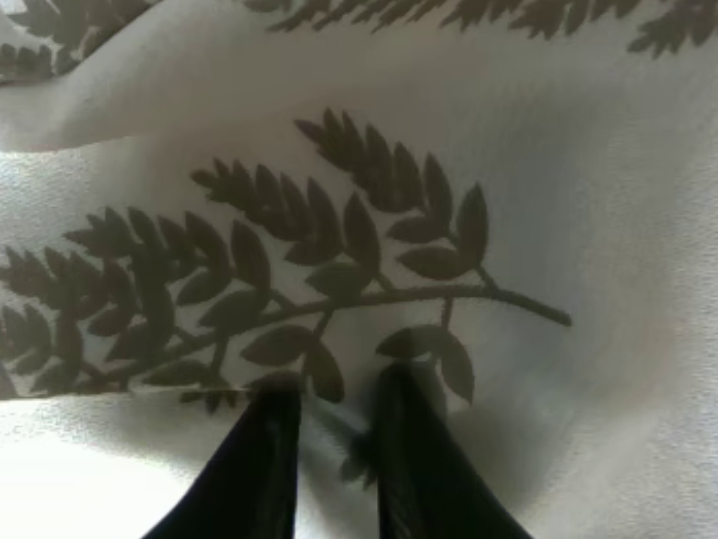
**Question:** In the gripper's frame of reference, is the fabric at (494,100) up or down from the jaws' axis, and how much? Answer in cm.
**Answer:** 4.6 cm up

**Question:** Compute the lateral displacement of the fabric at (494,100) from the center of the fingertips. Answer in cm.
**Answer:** 1.9 cm right

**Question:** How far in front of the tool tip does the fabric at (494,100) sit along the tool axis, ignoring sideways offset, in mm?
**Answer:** Roughly 8 mm

